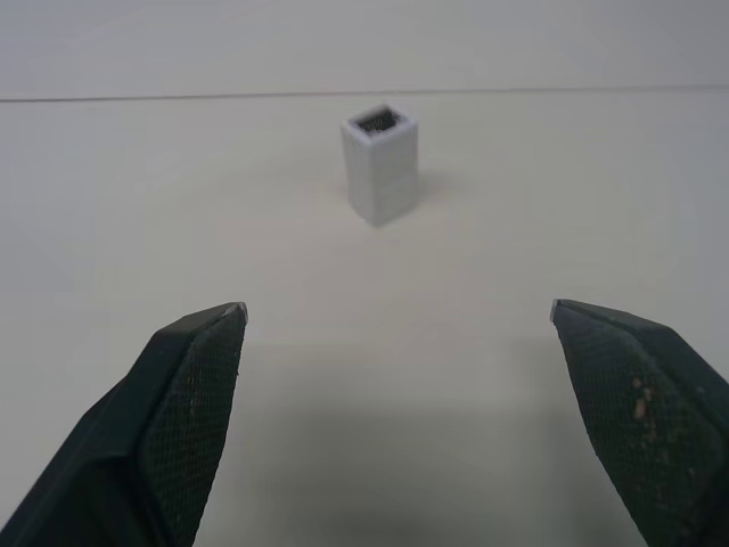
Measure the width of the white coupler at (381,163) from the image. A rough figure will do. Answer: About 1 inch
